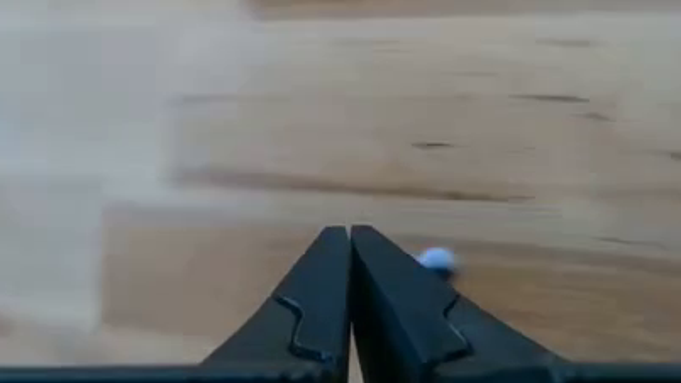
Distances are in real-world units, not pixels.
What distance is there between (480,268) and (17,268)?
5.56 inches

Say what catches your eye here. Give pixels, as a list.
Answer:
- pale fleck (434, 260)

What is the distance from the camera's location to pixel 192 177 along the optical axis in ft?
0.512

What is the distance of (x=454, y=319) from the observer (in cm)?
7.0

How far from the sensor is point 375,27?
0.143 m

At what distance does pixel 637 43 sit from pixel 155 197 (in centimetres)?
13.3

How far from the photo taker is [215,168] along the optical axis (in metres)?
0.154

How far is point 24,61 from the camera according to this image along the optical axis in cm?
16.4

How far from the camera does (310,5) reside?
0.479 feet

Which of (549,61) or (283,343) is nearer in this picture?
(283,343)

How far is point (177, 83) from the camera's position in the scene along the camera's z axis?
0.155m

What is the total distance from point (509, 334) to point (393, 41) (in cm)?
9.4

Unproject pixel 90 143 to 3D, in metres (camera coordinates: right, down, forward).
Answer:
(-0.077, -0.015, 0.162)

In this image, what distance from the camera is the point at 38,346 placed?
170 mm

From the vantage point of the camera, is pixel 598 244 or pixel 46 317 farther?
pixel 46 317

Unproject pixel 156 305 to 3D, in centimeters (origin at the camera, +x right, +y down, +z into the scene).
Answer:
(-5.5, 3.4, 16.1)

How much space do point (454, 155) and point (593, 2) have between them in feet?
0.161

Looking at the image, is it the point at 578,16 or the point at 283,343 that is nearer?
the point at 283,343
